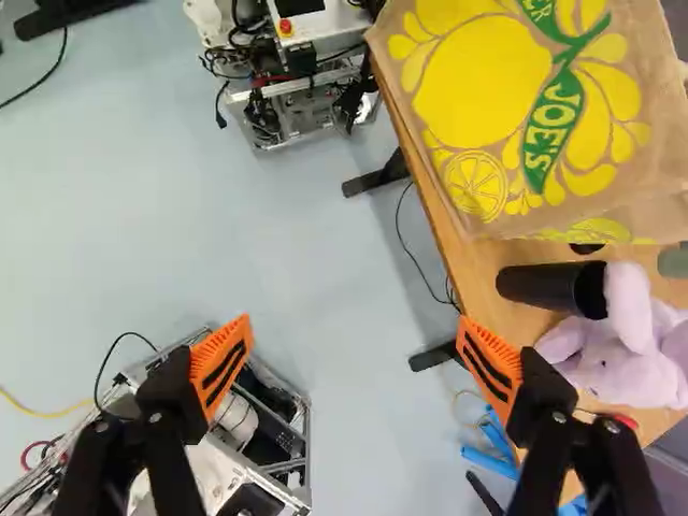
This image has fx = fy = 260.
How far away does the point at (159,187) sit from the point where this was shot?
40.5in
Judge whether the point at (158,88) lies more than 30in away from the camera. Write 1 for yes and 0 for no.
1
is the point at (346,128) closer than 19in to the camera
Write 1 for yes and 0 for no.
0
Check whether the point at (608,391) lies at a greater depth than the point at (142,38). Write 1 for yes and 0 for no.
0
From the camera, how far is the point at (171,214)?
40.9in
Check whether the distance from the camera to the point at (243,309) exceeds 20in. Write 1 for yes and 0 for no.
1
